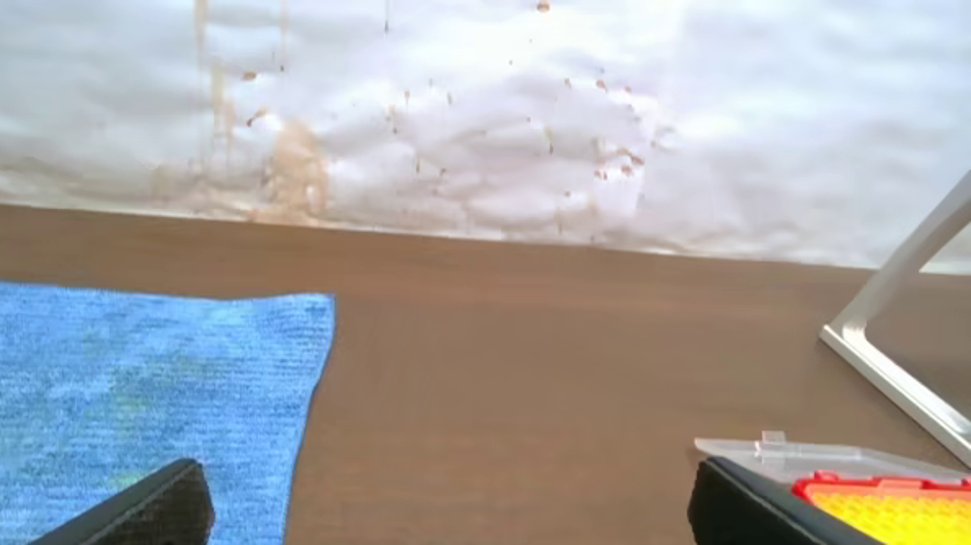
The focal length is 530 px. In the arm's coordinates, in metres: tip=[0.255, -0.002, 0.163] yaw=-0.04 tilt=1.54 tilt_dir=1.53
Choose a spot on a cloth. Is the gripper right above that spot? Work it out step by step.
Cloth: pixel (92, 382)
Spot straight below the gripper: below the picture
Gap right in the picture ≈ -0.226 m
Gap up in the picture ≈ 0.194 m
Picture right, in the arm's axes = (cos(yaw), sin(yaw)) = (cos(-0.04), sin(-0.04)) = (0.999, -0.040)
Picture up, in the arm's axes = (-sin(yaw), cos(yaw)) = (0.040, 0.999)
Move = gap right · picture right + gap up · picture up = -0.226 · (0.999, -0.040) + 0.194 · (0.040, 0.999) = (-0.218, 0.203) m
Goal = tip + move = (0.255, -0.002) + (-0.218, 0.203) = (0.037, 0.201) m
Distance to move = √((-0.218)² + 0.203²) = 0.298 m
Lined up (within 0.02 m)? 0.298 ≥ 0.02, so no
